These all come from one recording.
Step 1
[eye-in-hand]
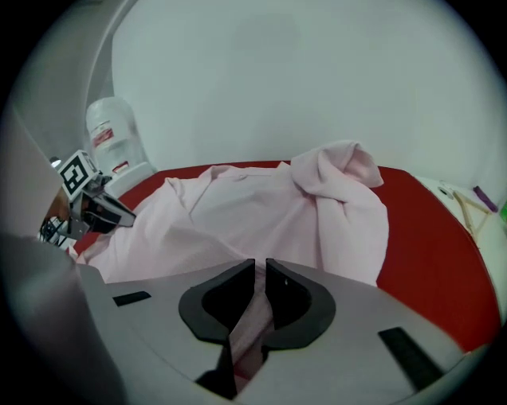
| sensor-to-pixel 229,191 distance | 24.7 centimetres |
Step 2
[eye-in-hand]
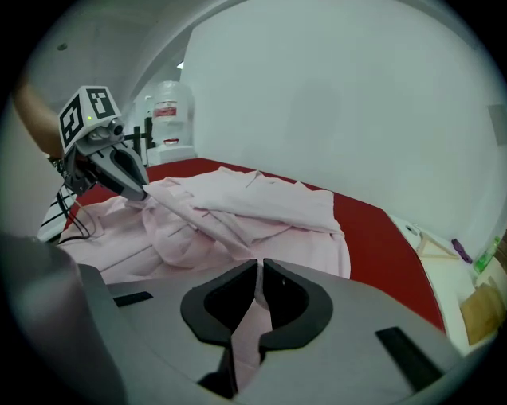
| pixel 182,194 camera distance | 29.9 centimetres |
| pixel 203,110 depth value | 67.5 centimetres |
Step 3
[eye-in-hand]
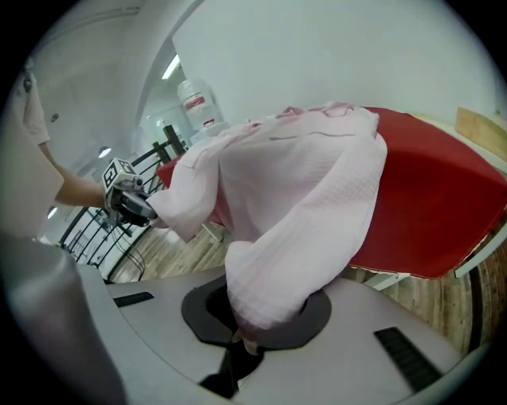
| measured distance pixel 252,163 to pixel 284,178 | 6.0 centimetres |
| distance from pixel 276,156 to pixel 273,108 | 86.1 centimetres |
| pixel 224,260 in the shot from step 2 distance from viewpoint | 15.1 centimetres |
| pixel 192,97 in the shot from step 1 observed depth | 33.4 centimetres |
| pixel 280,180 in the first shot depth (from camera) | 23.3 centimetres |
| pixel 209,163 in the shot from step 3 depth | 24.2 centimetres |
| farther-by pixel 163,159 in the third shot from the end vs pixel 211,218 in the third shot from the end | 38.8 centimetres |
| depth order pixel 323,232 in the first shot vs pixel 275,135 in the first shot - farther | pixel 275,135 in the first shot |
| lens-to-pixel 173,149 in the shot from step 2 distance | 67.8 centimetres |
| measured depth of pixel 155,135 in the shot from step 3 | 281.9 centimetres |
